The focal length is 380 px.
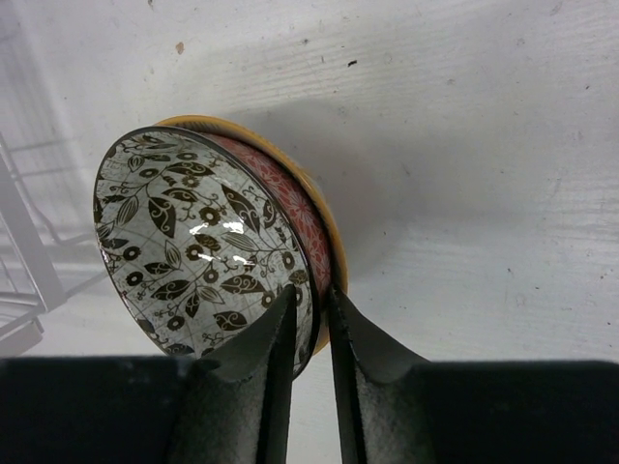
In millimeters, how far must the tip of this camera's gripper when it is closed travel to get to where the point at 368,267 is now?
59

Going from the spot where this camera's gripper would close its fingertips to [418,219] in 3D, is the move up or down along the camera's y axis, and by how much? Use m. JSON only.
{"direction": "up", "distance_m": 0.026}

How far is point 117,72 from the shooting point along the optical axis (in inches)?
8.46

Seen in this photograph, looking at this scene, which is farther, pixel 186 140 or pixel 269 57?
pixel 269 57

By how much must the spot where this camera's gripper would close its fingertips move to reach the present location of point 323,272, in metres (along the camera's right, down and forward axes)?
(0.004, -0.006, -0.014)

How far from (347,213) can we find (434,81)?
72 millimetres

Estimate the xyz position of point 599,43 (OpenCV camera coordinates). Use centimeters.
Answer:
(9.7, -6.7, 13.0)

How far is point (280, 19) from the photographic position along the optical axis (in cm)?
16.8

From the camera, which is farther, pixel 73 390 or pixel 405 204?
pixel 405 204

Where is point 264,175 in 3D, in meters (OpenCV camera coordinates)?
(-0.018, -0.021, 0.128)

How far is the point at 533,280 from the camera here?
17.0cm

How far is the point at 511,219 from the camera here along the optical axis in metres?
0.16

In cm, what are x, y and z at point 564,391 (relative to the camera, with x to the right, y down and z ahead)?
(2.1, 1.3, 3.2)

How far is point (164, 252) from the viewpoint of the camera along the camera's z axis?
187 mm

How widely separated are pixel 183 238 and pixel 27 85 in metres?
0.17

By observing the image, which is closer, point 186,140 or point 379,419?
point 379,419

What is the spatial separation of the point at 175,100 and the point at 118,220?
7.7 cm

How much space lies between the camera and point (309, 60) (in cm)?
17.1

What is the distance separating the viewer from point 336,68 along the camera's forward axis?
16.7cm

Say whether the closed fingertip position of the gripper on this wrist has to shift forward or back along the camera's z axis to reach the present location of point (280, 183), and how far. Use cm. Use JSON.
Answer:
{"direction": "back", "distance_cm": 1.9}

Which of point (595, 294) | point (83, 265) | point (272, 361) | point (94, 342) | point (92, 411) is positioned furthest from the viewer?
point (94, 342)

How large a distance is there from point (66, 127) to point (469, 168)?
25.1 cm

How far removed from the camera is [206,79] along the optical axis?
194mm

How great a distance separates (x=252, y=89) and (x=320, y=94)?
36mm

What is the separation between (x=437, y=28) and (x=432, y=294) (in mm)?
120

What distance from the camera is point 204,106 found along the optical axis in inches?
7.92

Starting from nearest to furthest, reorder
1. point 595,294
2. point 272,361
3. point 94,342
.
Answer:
point 272,361 < point 595,294 < point 94,342
